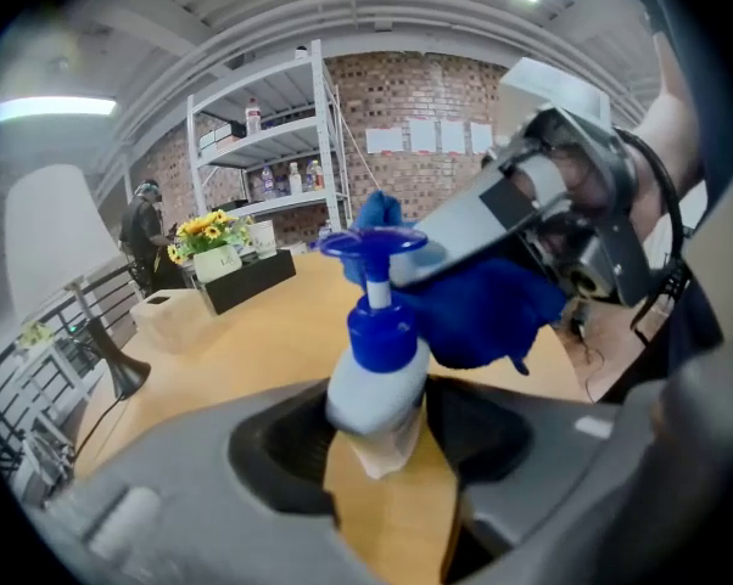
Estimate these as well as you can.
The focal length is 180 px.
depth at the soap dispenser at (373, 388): 7 cm.
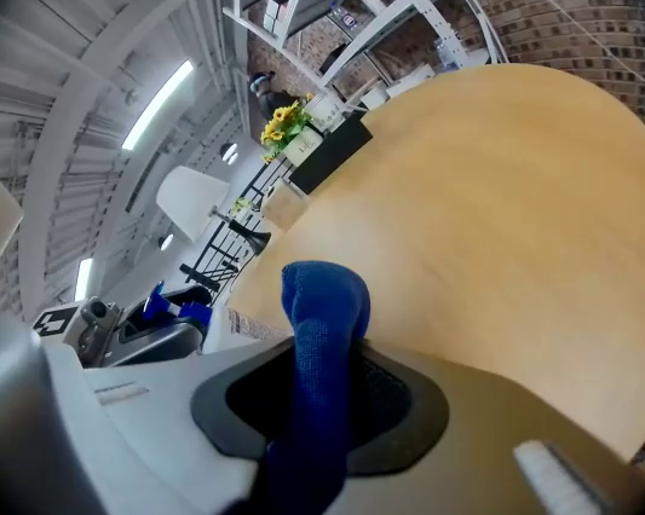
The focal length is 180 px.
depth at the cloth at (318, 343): 8 cm.
